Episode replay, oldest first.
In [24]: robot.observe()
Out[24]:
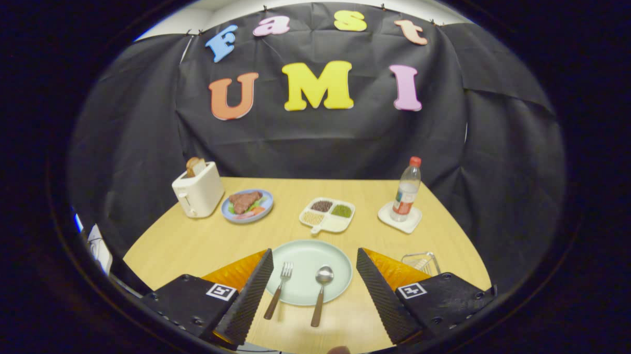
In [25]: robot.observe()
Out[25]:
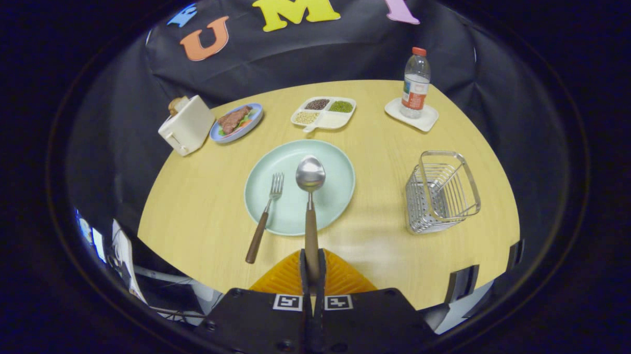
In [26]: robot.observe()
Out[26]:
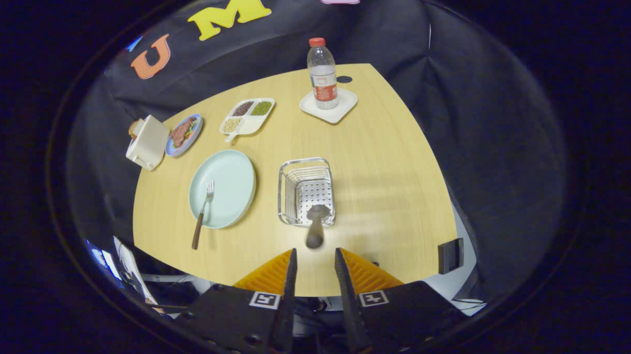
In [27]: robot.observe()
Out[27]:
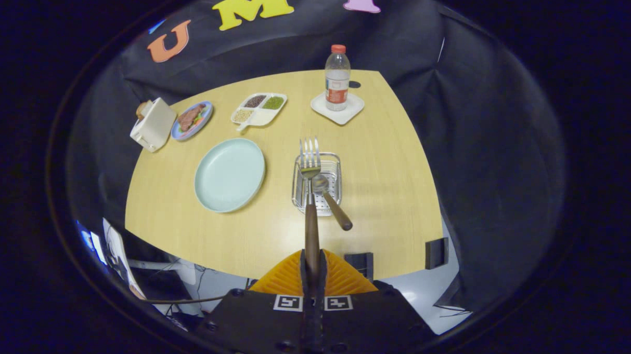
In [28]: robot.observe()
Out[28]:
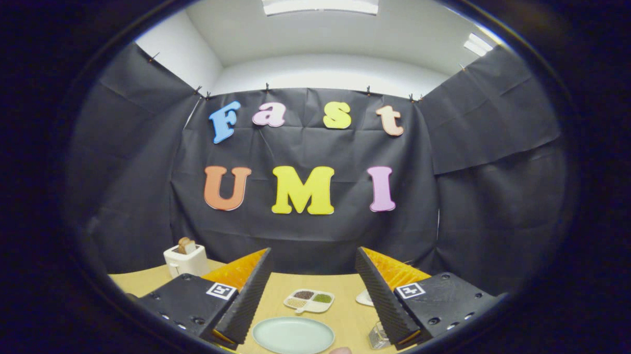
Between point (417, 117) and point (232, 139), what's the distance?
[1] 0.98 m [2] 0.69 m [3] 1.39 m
3
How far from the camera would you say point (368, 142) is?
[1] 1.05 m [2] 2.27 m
1
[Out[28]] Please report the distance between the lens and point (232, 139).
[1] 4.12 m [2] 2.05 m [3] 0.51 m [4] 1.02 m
4
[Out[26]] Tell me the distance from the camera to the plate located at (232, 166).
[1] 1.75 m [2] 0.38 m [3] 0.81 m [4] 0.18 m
2
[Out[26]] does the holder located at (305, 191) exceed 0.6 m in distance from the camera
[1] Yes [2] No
2
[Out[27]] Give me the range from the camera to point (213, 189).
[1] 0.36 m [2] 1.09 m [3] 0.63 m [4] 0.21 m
1
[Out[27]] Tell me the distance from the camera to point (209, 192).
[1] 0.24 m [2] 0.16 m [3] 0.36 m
3
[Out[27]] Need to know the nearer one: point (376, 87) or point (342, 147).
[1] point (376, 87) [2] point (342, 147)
2
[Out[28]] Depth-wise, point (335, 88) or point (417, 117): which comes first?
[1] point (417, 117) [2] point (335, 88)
1
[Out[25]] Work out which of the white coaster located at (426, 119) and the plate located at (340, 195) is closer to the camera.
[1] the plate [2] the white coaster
1
